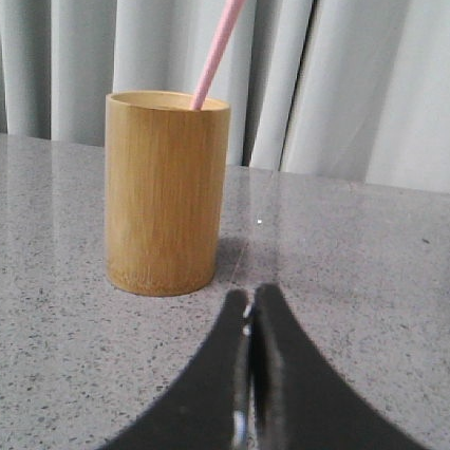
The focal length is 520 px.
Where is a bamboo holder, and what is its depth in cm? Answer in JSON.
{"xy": [166, 148], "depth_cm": 31.8}
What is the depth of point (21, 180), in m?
0.558
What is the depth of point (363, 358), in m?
0.309
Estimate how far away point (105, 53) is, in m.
0.728
